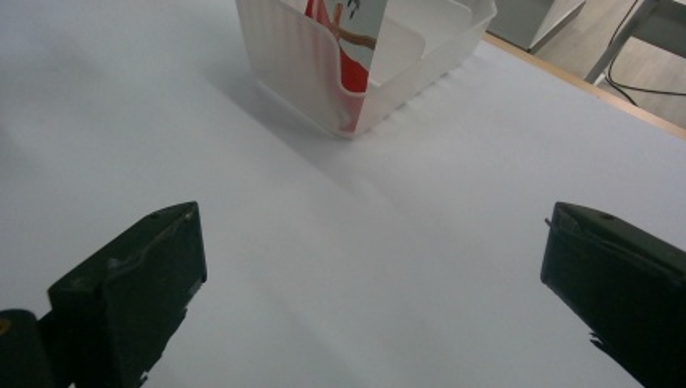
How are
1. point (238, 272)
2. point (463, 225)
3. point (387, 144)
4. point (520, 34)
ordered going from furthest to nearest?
point (520, 34), point (387, 144), point (463, 225), point (238, 272)

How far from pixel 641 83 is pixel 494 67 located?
176.3cm

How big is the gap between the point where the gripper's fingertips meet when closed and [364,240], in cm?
12.3

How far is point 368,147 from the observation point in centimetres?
28.4

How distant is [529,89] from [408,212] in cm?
21.3

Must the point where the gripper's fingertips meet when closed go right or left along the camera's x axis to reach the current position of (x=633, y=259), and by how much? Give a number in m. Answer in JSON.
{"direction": "right", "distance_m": 0.045}

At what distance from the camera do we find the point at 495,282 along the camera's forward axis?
8.79 inches

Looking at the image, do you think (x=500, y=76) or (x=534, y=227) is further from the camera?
(x=500, y=76)

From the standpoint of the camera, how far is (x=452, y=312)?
20.9 centimetres

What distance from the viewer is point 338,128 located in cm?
27.7

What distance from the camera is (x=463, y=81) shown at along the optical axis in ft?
1.154

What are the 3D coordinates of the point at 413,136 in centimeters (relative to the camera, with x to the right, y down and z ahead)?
(6.0, -4.8, 29.7)

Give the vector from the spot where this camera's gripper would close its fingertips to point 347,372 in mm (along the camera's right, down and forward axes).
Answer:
(-6, 88, 73)

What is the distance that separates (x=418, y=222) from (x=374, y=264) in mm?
46

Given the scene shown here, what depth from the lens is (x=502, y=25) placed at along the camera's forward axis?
1.578 meters

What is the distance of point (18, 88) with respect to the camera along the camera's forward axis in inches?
11.29

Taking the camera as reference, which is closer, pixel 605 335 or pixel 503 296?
pixel 605 335

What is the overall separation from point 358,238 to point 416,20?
0.246 m

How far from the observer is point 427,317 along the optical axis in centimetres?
20.6

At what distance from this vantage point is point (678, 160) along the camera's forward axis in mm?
310

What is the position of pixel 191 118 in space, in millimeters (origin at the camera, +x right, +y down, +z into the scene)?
(-122, -61, 285)

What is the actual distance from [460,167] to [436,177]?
0.025 m

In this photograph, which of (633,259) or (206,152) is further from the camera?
(206,152)

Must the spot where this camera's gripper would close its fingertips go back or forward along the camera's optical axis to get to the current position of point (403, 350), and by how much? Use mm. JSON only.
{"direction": "forward", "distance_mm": 82}

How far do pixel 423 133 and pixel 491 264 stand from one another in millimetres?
123

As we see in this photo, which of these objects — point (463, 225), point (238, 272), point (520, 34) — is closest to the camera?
point (238, 272)

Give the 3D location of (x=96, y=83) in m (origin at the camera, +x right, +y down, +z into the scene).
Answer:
(-0.211, -0.095, 0.300)
